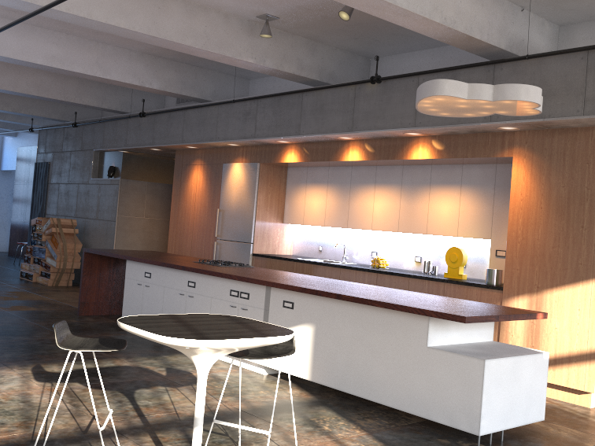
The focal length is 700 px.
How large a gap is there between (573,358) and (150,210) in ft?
29.7

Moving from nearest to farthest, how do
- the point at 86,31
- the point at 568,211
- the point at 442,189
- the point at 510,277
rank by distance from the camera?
the point at 568,211
the point at 510,277
the point at 442,189
the point at 86,31

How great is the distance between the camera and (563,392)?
6804 millimetres

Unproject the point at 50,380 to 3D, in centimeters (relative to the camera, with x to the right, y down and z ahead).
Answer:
(-216, 138, 622)

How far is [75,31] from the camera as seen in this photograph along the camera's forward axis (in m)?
9.75

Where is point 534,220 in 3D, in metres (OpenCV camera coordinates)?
(2.44, -0.02, 7.09)

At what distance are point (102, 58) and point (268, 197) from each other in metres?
3.20

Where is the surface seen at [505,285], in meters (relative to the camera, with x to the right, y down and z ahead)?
(2.20, 0.66, 7.30)

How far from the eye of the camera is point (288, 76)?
9.16 m

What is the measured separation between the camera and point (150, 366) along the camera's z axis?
708 cm

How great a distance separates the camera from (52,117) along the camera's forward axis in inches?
617

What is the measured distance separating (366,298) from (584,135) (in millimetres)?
2842

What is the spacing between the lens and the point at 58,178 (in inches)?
609

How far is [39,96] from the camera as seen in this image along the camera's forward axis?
1266 centimetres

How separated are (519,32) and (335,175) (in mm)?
3785

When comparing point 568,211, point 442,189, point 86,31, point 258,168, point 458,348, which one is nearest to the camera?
point 458,348

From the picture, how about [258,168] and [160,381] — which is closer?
[160,381]

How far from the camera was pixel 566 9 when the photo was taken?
7.07 m

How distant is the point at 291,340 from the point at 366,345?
1.56 meters

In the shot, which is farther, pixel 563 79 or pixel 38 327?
pixel 38 327

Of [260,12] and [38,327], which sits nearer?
[260,12]

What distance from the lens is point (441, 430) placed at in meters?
5.47

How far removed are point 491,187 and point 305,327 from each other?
10.1 ft
